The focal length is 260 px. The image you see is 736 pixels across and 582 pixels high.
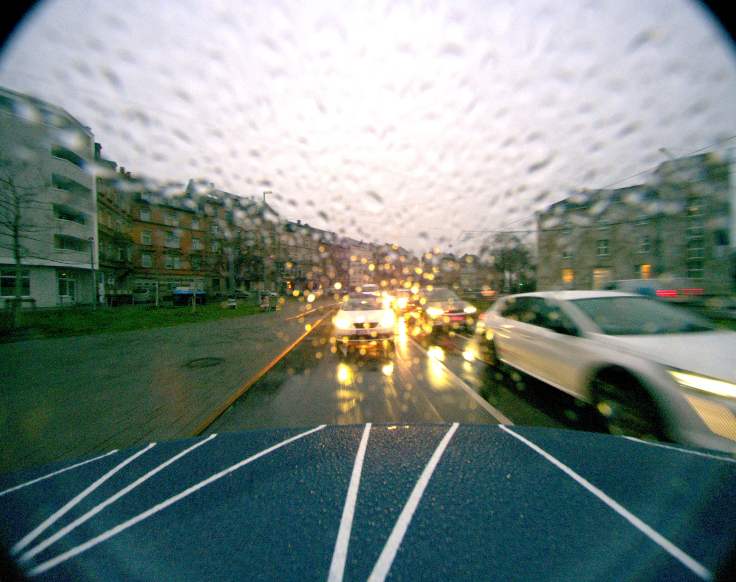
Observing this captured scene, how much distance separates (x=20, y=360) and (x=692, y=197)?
50818mm

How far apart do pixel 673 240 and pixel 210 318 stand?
1843 inches

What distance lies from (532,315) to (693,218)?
140ft

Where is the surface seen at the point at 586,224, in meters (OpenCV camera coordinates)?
(29.56, -9.37, 35.20)

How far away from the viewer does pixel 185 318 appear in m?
14.0

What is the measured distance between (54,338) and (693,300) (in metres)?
28.5

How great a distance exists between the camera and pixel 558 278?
122 ft

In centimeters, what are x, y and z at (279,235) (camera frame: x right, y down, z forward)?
(-2133, -1388, 6129)

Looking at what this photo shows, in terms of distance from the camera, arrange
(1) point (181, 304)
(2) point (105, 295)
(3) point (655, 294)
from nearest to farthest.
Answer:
(3) point (655, 294), (1) point (181, 304), (2) point (105, 295)

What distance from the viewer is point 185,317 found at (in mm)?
14480

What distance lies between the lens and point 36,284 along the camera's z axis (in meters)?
23.3

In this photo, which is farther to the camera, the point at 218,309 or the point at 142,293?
the point at 142,293

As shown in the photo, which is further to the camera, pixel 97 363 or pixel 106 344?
pixel 106 344

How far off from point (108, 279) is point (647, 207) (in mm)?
66389

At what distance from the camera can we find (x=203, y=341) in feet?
27.0

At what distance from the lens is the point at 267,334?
955cm

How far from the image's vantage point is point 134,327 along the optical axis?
11.2 m

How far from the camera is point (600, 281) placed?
3471 centimetres

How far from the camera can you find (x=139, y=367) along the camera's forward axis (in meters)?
5.44

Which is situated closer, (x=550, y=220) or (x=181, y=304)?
(x=181, y=304)

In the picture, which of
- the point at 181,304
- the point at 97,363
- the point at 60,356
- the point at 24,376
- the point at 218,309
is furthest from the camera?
the point at 181,304

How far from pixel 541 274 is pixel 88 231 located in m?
56.0

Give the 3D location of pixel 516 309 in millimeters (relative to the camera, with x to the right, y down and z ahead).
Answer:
(2543, 271, 4460)
